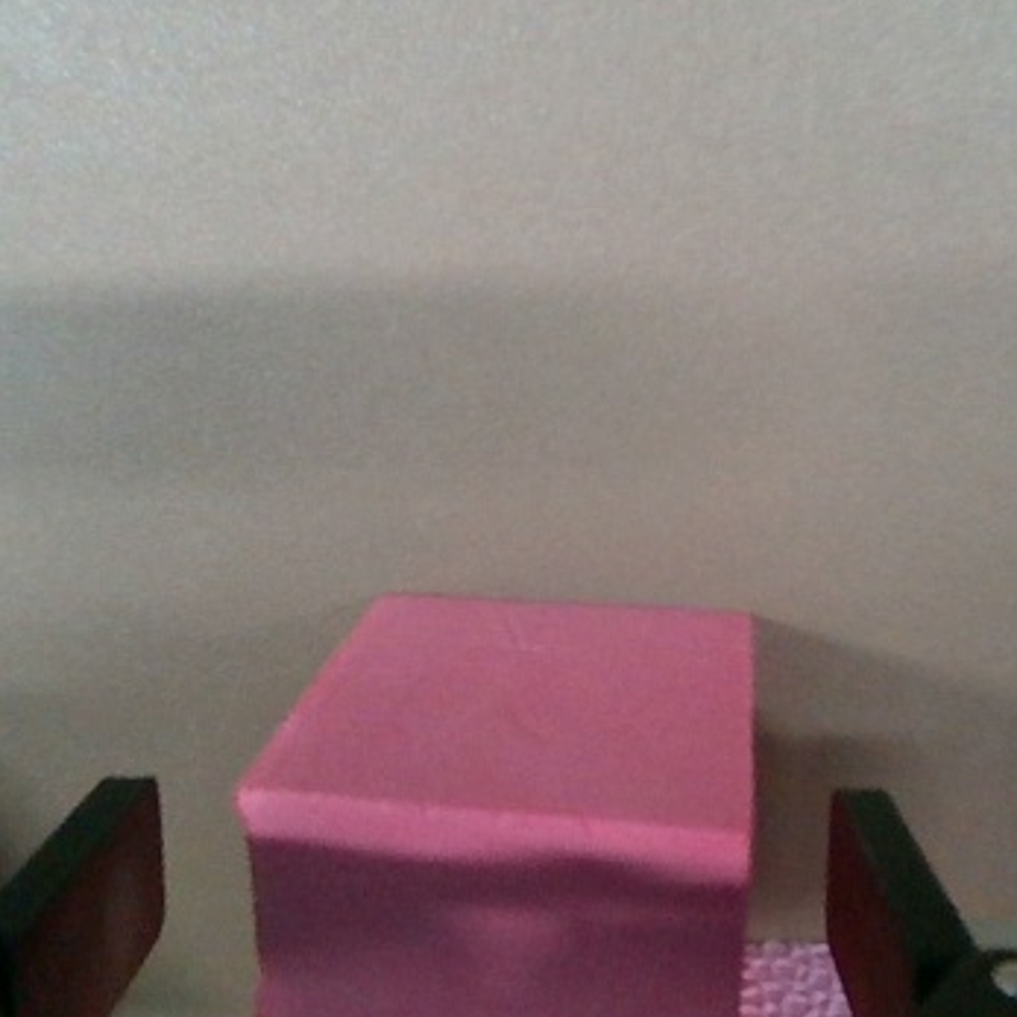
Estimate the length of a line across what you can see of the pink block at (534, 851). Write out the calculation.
Physical size ≈ 5.7 cm
Edge pixels: (250, 851), (748, 851)
Size in the image = 748 - 250 = 498 px
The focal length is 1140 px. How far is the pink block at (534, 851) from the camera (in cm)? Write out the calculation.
Distance from the camera = focal length · physical size / size in the image = 1140 · 5.7 / 498 = 13.0 cm
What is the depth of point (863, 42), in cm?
15.3
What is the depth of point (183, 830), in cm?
20.1
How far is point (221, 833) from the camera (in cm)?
20.0
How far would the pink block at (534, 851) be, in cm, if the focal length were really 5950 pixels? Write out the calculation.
Distance from the camera = focal length · physical size / size in the image = 5950 · 5.7 / 498 = 68.1 cm
